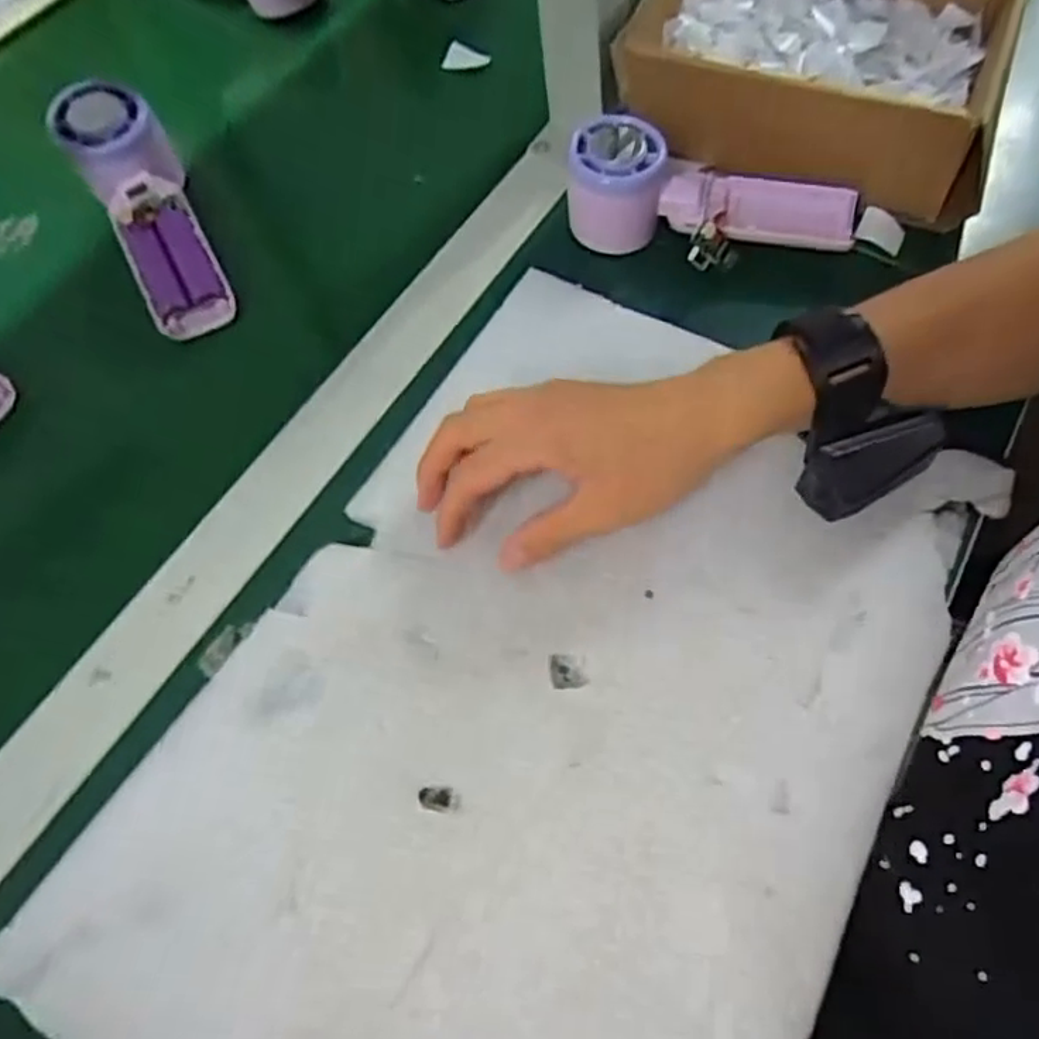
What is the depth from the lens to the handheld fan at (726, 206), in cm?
45.4
